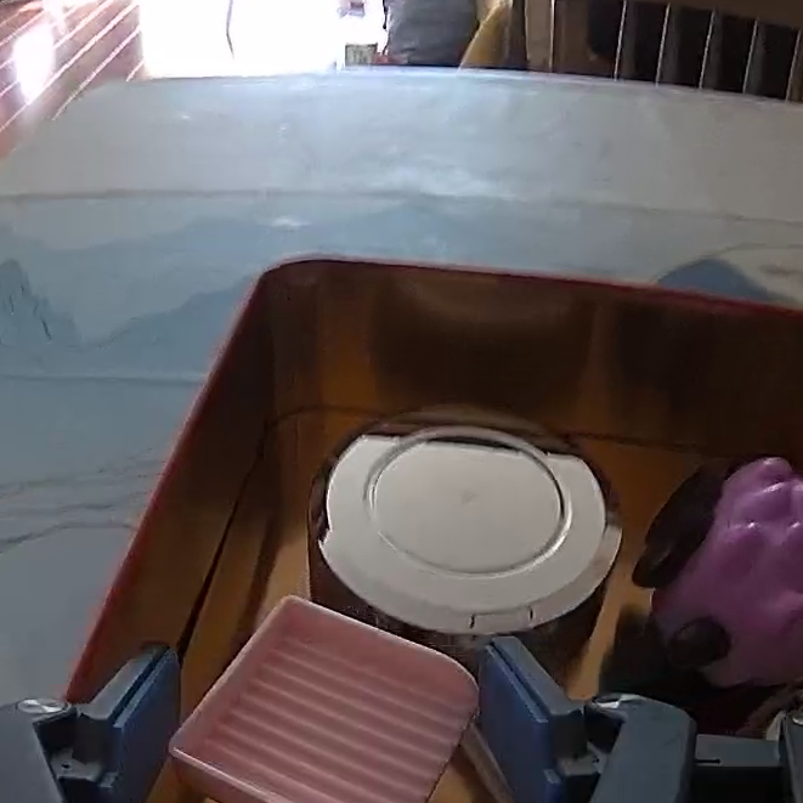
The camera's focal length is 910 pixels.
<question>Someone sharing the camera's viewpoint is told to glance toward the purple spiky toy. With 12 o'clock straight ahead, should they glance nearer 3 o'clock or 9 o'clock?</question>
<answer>3 o'clock</answer>
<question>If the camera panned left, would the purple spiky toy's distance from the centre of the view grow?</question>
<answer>yes</answer>
